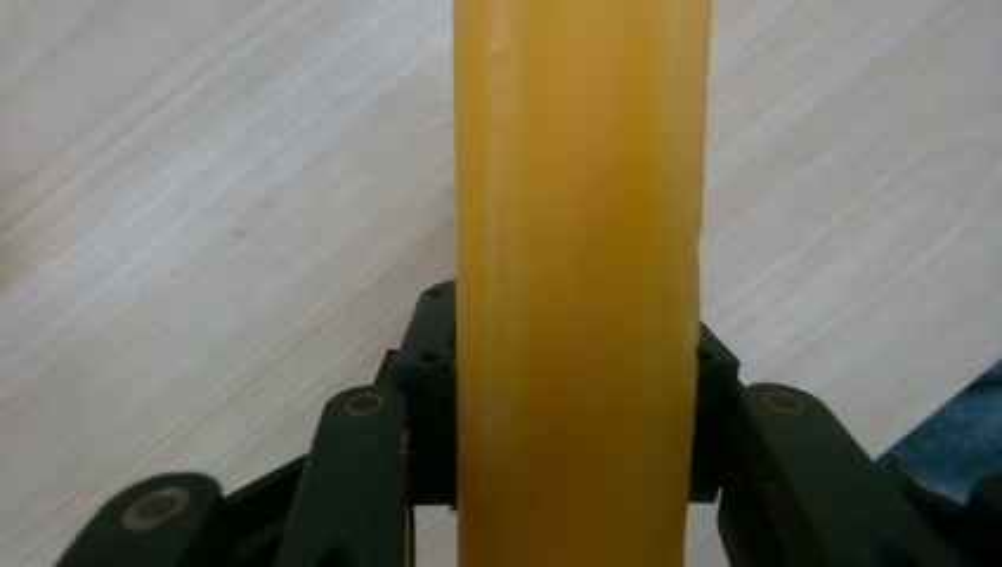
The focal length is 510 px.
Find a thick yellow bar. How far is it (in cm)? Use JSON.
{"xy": [582, 69], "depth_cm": 5.9}
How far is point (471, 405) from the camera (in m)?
0.069
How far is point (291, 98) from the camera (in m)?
0.146
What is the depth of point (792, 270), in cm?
16.8
